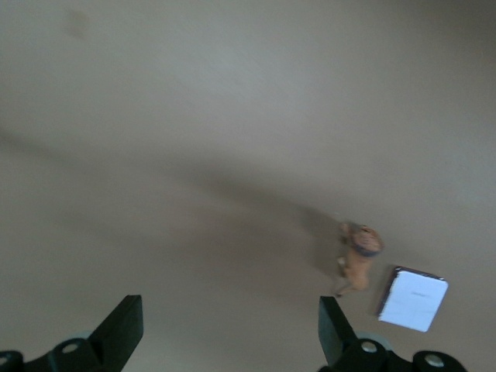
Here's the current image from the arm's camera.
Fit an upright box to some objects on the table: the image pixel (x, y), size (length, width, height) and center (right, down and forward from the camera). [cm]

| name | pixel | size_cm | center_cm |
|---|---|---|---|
| brown toy figurine | [363, 242] | [10.2, 3.6, 7.5] | [14.2, 9.5, 38.9] |

